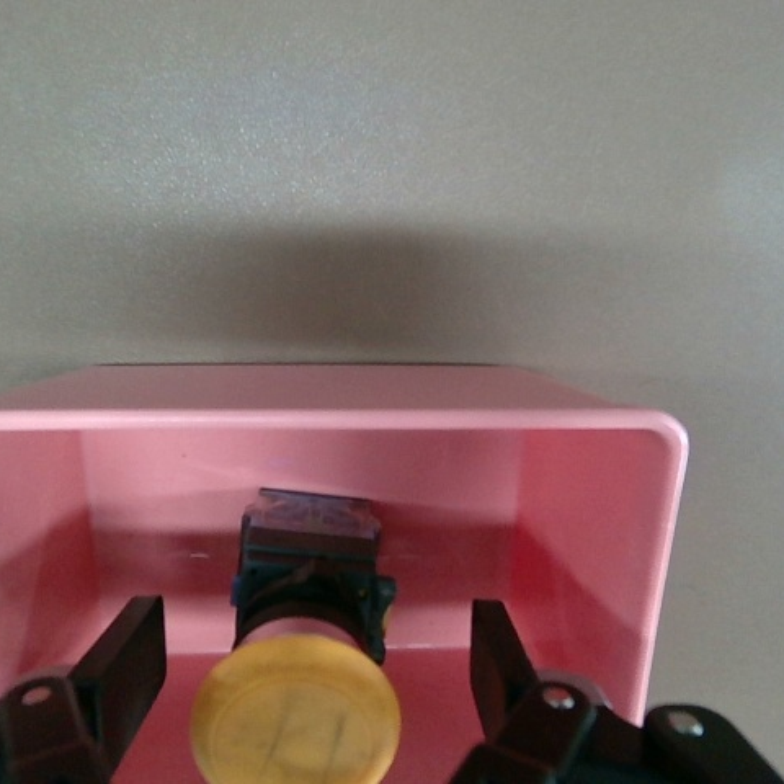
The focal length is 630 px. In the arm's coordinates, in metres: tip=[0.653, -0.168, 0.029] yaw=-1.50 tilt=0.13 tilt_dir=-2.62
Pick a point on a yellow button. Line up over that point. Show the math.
Yellow button: pixel (296, 714)
Where the gripper would land: (323, 564)
Error right in the picture ~ -0.005 m
Error up in the picture ~ 0.015 m, after correcting for the viewing angle (in raw pixels, the point is below the landing spot)
Picture right, in the arm's axes = (cos(yaw), sin(yaw)) = (cos(-1.50), sin(-1.50)) = (0.071, -0.997)
Picture up, in the arm's axes = (-sin(yaw), cos(yaw)) = (0.997, 0.071)
Move = error right * picture right + error up * picture up = -0.005 * (0.071, -0.997) + 0.015 * (0.997, 0.071) = (0.015, 0.006) m
Goal = tip + move = (0.653, -0.168) + (0.015, 0.006) = (0.668, -0.162) m
Distance to move = sqrt(0.015**2 + 0.006**2) = 0.016 m
Lined up before the move (within 0.02 m)? 0.016 < 0.02, so yes
